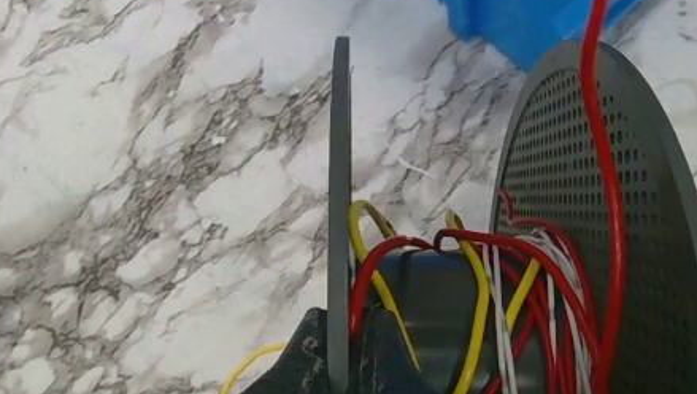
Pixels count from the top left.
So how far is pixel 234,220 from pixel 435,289? (in centimetres) Leave out the unit.
25.0
Checking: how far is pixel 91,196 from my camera right now? (in centimetres) Leave out the unit.
42.7
Is pixel 435,289 nearer to the camera than pixel 529,186, or the other way round?
pixel 435,289
Please compare pixel 672,289 and pixel 431,269 and say which is nearer to the camera.
pixel 672,289
How far away does pixel 323,143 sit from the point where this was shot? (in centimetres) Leave out the unit.
41.4
Distance of pixel 234,220 from the lens? (in centimetres) Leave out the unit.
40.6
Find the real distance, not the image one, between pixel 323,143 and pixel 431,269. (in centimetres) Leave out the unit.
24.5
I want to know how far pixel 672,289 is from pixel 529,186. (in centimetres) Leave out the unit.
8.7
